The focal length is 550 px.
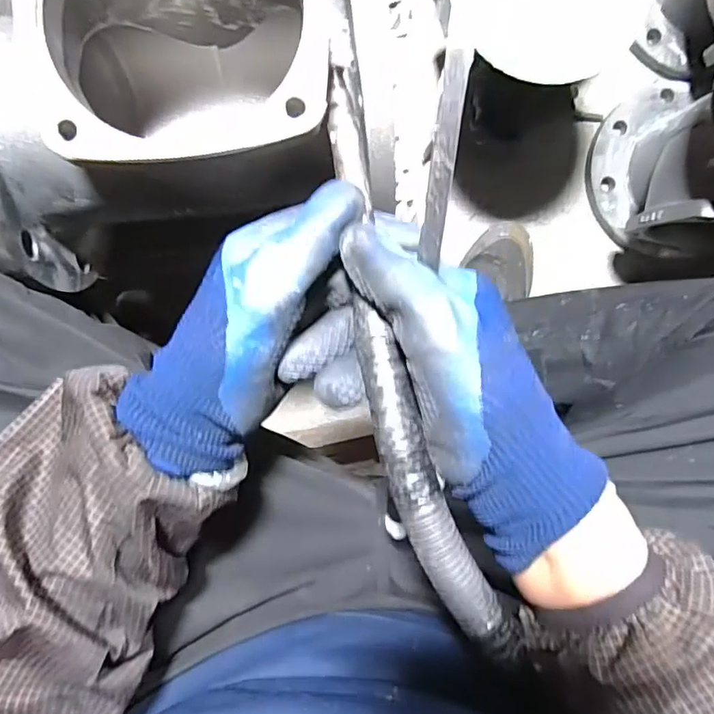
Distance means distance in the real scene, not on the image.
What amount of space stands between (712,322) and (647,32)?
496mm

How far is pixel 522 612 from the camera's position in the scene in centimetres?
27.3

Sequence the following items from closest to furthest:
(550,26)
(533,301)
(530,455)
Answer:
(530,455) → (550,26) → (533,301)

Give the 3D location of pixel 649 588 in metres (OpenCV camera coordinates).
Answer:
(0.122, 0.096, 0.231)

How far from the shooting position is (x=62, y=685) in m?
0.254

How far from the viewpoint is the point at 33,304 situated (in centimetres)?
32.4

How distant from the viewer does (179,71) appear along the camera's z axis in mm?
401

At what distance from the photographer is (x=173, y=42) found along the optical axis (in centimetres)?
38.1

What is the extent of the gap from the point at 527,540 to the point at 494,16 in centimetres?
40.3

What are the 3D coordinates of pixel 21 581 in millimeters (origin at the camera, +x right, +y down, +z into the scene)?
(-139, 93, 227)

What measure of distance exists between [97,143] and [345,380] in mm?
175

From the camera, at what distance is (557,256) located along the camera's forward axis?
70.4 cm

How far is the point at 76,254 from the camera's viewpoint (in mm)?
402

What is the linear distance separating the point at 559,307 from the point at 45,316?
42.4 centimetres

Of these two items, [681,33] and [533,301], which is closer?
[533,301]

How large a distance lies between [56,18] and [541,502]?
335 mm

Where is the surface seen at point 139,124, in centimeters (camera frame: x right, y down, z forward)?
(-17.3, -18.5, 42.6)

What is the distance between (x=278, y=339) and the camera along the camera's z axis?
0.245 m

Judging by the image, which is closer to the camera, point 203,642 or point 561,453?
point 561,453

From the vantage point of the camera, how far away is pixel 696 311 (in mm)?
373

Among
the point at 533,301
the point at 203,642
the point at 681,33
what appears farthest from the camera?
the point at 681,33

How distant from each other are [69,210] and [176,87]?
13.9 cm

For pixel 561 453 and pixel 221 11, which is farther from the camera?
pixel 221 11
